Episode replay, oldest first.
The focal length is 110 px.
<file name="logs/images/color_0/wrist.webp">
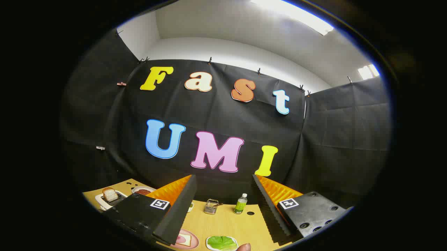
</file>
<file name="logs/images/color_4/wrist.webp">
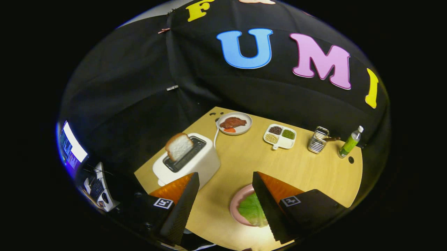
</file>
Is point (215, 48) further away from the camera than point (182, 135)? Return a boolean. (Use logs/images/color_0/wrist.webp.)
true

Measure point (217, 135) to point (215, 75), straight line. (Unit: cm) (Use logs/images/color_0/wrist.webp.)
A straight line from point (217, 135) to point (215, 75) would be 60.5 centimetres long.

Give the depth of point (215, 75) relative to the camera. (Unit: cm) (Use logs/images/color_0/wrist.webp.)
From where the picture was taken, point (215, 75) is about 90.3 centimetres away.

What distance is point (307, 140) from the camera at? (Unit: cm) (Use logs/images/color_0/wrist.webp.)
In camera coordinates, point (307, 140) has a depth of 82.5 centimetres.

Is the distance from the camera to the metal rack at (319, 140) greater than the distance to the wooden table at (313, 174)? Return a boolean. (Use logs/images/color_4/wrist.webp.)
true

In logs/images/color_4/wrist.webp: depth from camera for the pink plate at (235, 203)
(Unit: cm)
Measured from the camera, the pink plate at (235, 203) is 29.9 centimetres away.

